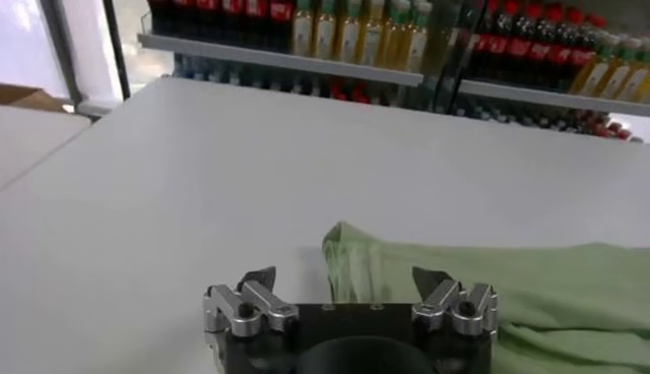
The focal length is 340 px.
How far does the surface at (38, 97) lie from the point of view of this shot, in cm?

160.6 cm

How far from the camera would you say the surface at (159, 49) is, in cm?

102.3 cm

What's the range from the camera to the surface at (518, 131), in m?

0.600 m

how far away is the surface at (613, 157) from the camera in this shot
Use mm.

567 mm

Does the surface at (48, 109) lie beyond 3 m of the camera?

no

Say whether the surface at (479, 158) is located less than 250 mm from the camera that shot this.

no

